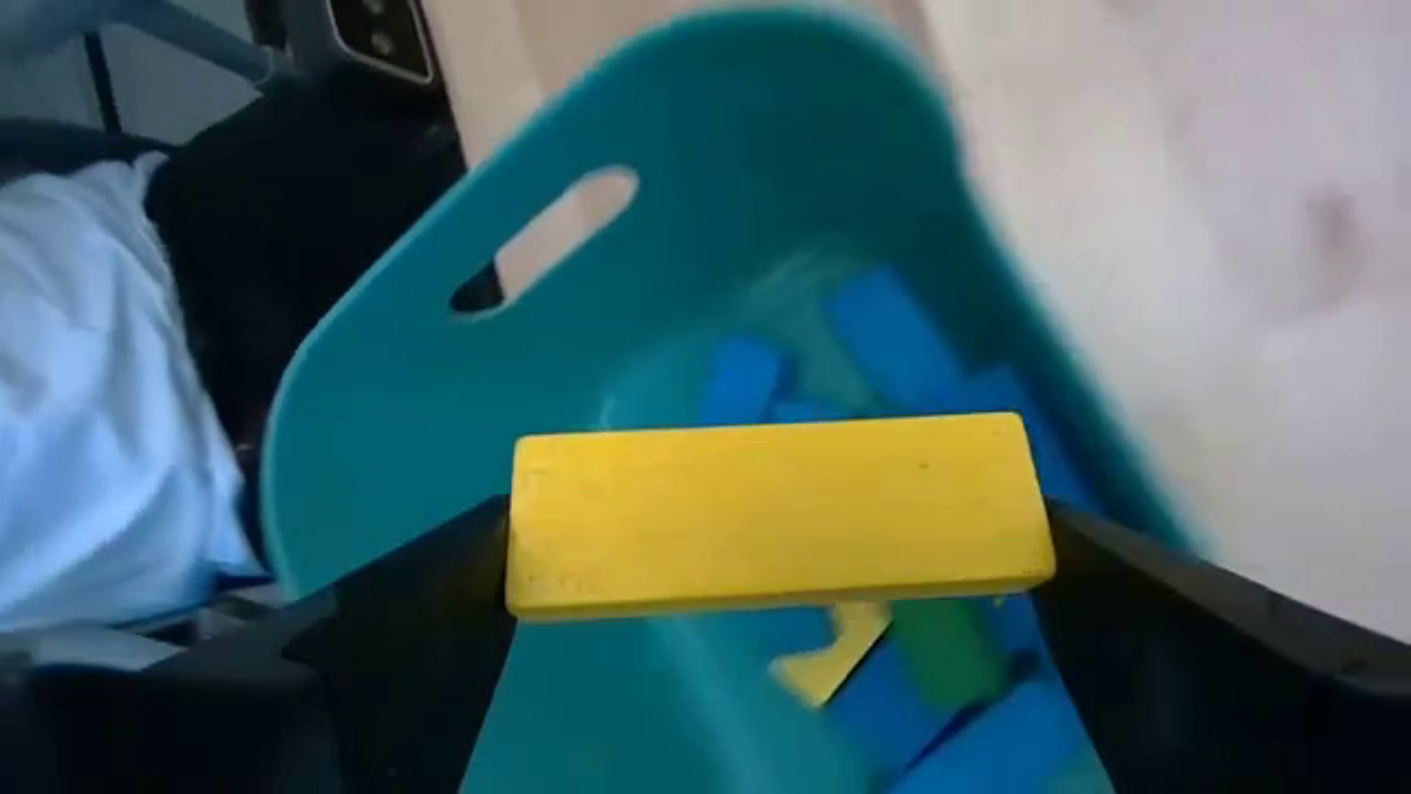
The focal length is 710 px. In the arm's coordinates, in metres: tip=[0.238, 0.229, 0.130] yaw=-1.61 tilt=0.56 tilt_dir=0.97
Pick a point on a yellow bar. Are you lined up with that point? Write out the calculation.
Yellow bar: at (878, 508)
Going straight down, the gripper lands at: (778, 520)
Offset right in the image ≈ 0.017 m
Offset up in the image ≈ 0.005 m
Image right, in the arm's axes = (cos(yaw), sin(yaw)) = (cos(-1.61), sin(-1.61)) = (-0.039, -0.999)
Image up, in the arm's axes = (-sin(yaw), cos(yaw)) = (0.999, -0.039)
Move = offset right · image right + offset up · image up = 0.017 · (-0.039, -0.999) + 0.005 · (0.999, -0.039) = (0.004, -0.017) m
Target = tip + move = (0.238, 0.229) + (0.004, -0.017) = (0.242, 0.212) m
Length of the move = √(0.004² + (-0.017)²) = 0.017 m
Lined up (within 0.02 m)? 0.017 < 0.02, so yes
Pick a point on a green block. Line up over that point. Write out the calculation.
Green block: at (953, 653)
Going straight down, the gripper lands at: (778, 520)
Offset right in the image ≈ 0.010 m
Offset up in the image ≈ -0.060 m
Image right, in the arm's axes = (cos(yaw), sin(yaw)) = (cos(-1.61), sin(-1.61)) = (-0.039, -0.999)
Image up, in the arm's axes = (-sin(yaw), cos(yaw)) = (0.999, -0.039)
Move = offset right · image right + offset up · image up = 0.010 · (-0.039, -0.999) + (-0.060) · (0.999, -0.039) = (-0.060, -0.008) m
Target = tip + move = (0.238, 0.229) + (-0.060, -0.008) = (0.178, 0.221) m
Length of the move = √((-0.060)² + (-0.008)²) = 0.061 m
Already lined up (within 0.02 m)? 0.061 ≥ 0.02, so no
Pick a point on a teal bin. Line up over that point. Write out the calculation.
Teal bin: at (766, 111)
Going straight down, the gripper lands at: (778, 520)
Offset right in the image ≈ -0.021 m
Offset up in the image ≈ 0.076 m
Image right, in the arm's axes = (cos(yaw), sin(yaw)) = (cos(-1.61), sin(-1.61)) = (-0.039, -0.999)
Image up, in the arm's axes = (-sin(yaw), cos(yaw)) = (0.999, -0.039)
Move = offset right · image right + offset up · image up = -0.021 · (-0.039, -0.999) + 0.076 · (0.999, -0.039) = (0.077, 0.018) m
Target = tip + move = (0.238, 0.229) + (0.077, 0.018) = (0.315, 0.247) m
Length of the move = √(0.077² + 0.018²) = 0.079 m
Already lined up (within 0.02 m)? 0.079 ≥ 0.02, so no
